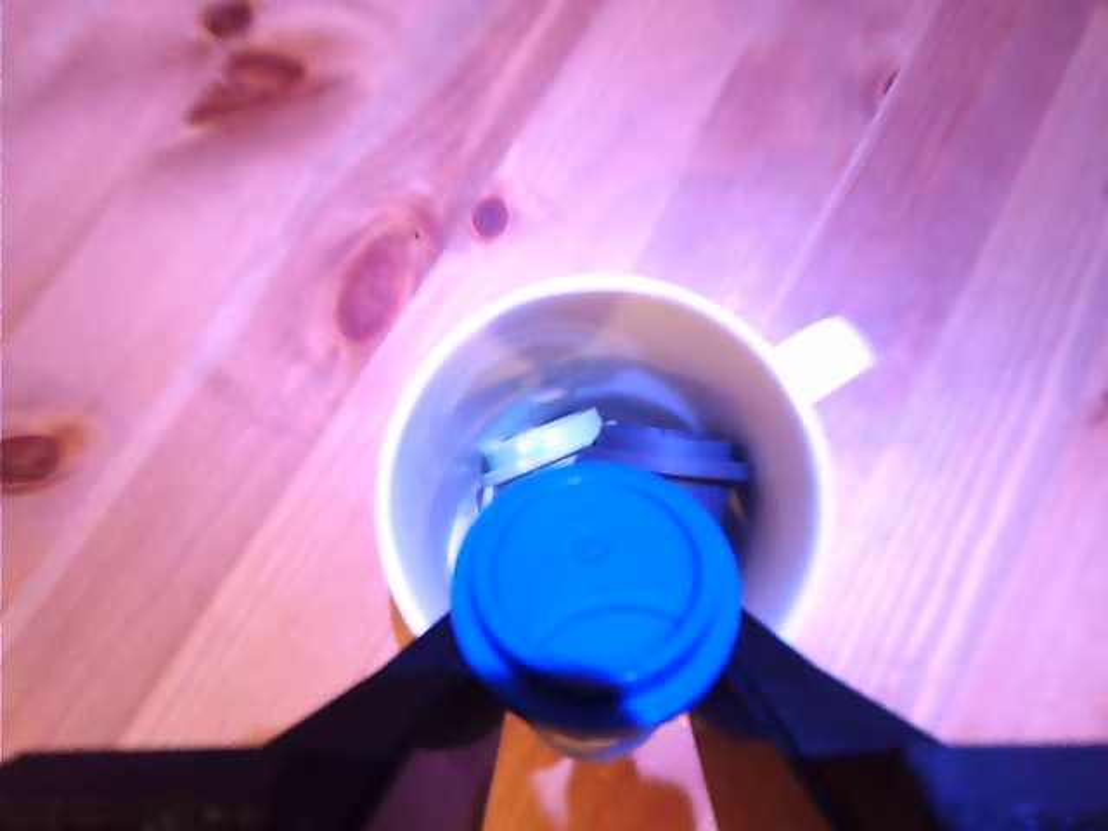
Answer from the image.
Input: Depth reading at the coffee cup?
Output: approximately 17.7cm
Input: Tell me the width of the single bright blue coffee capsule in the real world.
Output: approximately 3.1cm
